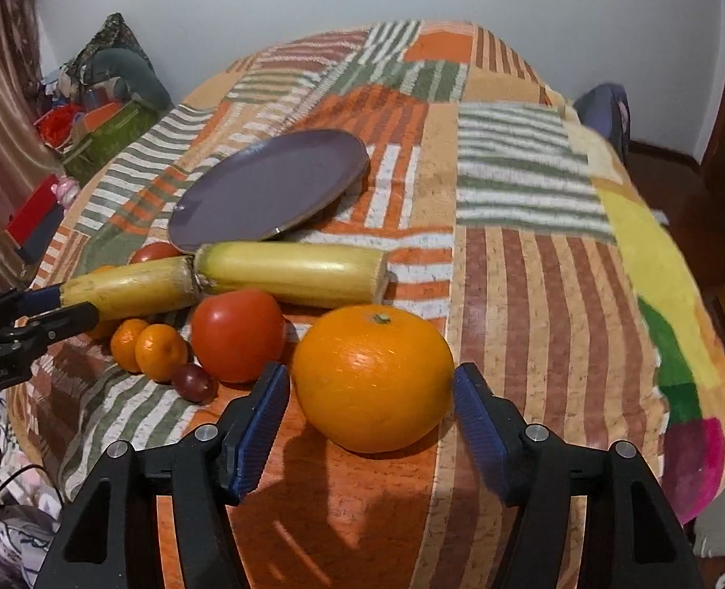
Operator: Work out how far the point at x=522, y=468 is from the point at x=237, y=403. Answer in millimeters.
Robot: about 81 mm
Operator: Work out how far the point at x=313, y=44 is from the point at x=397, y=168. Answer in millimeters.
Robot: about 496 mm
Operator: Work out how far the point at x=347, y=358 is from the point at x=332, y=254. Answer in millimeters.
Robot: about 72 mm
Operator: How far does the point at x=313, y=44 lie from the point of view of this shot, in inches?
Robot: about 19.9 in
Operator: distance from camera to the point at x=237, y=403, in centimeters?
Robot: about 8.9 cm
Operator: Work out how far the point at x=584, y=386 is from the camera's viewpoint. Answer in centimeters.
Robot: about 13.0 cm
